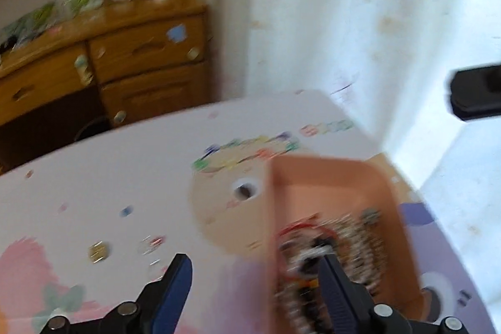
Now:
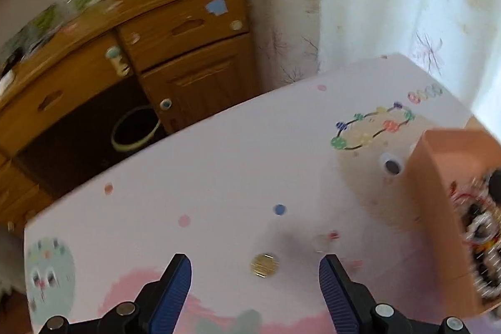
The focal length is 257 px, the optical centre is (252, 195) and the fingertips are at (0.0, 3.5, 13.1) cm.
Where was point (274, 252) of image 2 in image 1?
[110, 244]
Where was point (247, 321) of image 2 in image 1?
[76, 293]
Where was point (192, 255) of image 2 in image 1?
[59, 235]
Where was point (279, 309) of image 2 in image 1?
[98, 290]
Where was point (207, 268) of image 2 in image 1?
[64, 246]
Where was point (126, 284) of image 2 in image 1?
[16, 248]
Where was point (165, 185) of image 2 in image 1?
[62, 178]
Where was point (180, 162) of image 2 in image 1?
[78, 163]
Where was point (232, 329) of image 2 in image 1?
[66, 297]
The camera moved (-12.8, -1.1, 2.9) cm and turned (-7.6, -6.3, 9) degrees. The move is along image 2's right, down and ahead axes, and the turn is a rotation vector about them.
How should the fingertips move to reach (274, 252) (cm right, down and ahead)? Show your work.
In image 1: (110, 244)
Lens distortion: too large to triangulate
Depth: about 21.5 cm
Right of the camera = (x - centre x) * depth / focal length = (274 - 252) * 21.5 / 257 = 1.8 cm
Down from the camera = (y - centre y) * depth / focal length = (252 - 195) * 21.5 / 257 = 4.8 cm
Offset = (right, down, depth) - fingertips = (1.8, 4.8, 21.5) - (0.0, 3.5, 13.1) = (1.8, 1.3, 8.4) cm
Would closing now pinch that exact spot? no
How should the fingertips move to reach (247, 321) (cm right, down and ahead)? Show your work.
In image 1: (76, 293)
Lens distortion: too large to triangulate
Depth: about 19.0 cm
Right of the camera: about -0.4 cm
Down from the camera: about 10.3 cm
Offset = (right, down, depth) - fingertips = (-0.4, 10.3, 19.0) - (0.0, 3.5, 13.1) = (-0.4, 6.8, 5.9) cm
Would closing now pinch that exact spot? no
